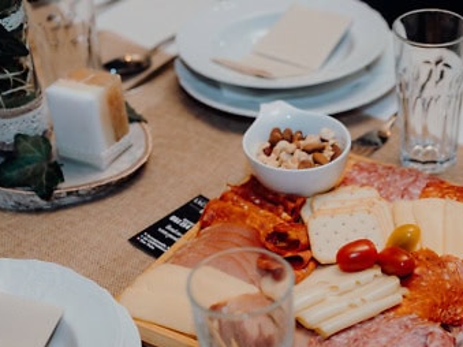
Taking its longest dimension, the white dinner plate at (298, 99) measures about 0.23 metres.
Comparing the tall tumbler glass at (247, 346) and the napkin on plate at (292, 44), the more distant object is the napkin on plate.
